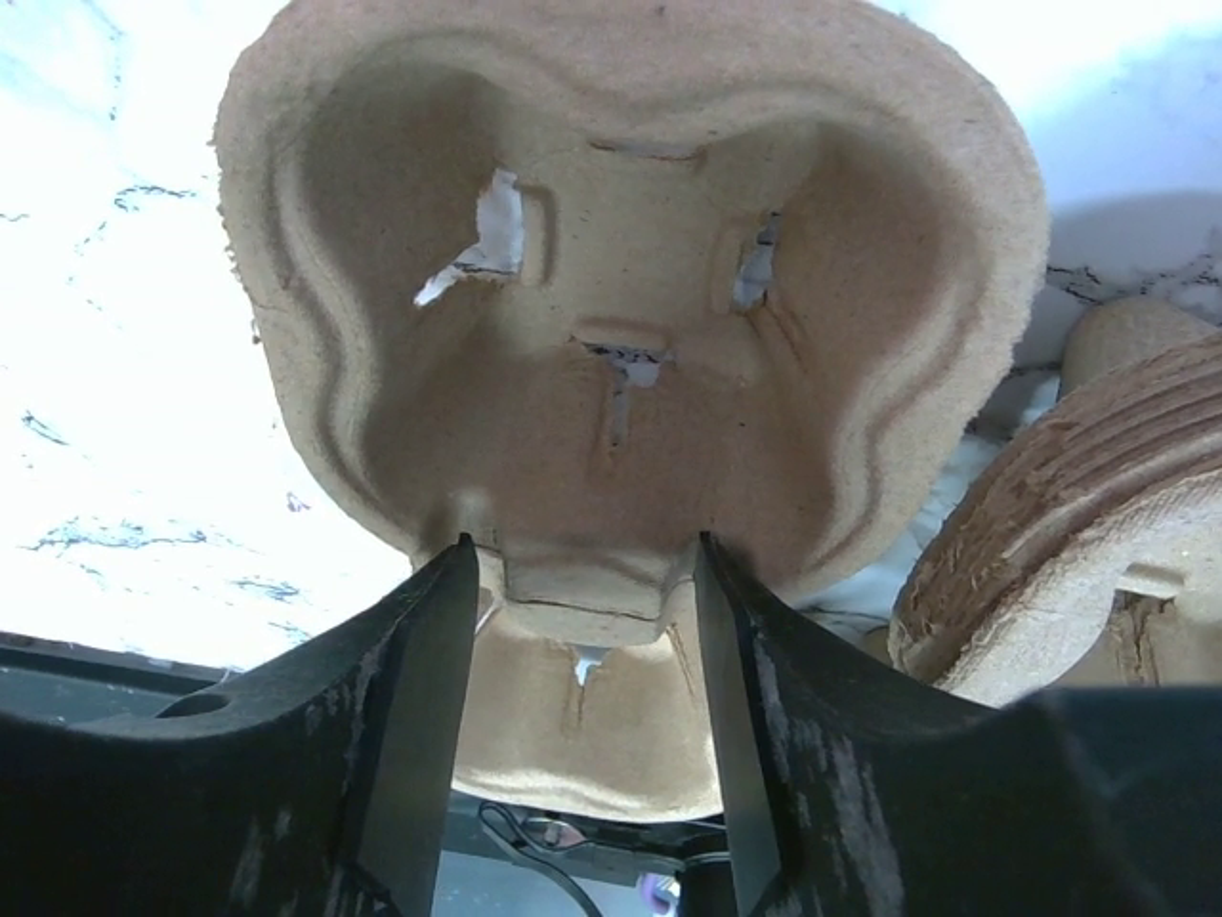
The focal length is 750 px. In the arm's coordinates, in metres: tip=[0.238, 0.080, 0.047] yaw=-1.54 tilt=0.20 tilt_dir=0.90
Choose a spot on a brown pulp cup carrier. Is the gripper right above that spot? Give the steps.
Brown pulp cup carrier: at (795, 419)
Going straight down, the gripper lands at: (585, 561)
Error right in the image ≈ 0.036 m
Error up in the image ≈ 0.032 m
Image right, in the arm's axes = (cos(yaw), sin(yaw)) = (cos(-1.54), sin(-1.54)) = (0.031, -1.000)
Image up, in the arm's axes = (-sin(yaw), cos(yaw)) = (1.000, 0.031)
Move = error right * image right + error up * image up = 0.036 * (0.031, -1.000) + 0.032 * (1.000, 0.031) = (0.033, -0.035) m
Target = tip + move = (0.238, 0.080) + (0.033, -0.035) = (0.271, 0.045) m
Length of the move = sqrt(0.033^2 + (-0.035)^2) = 0.048 m
Lined up (within 0.02 m)? 0.048 >= 0.02, so no
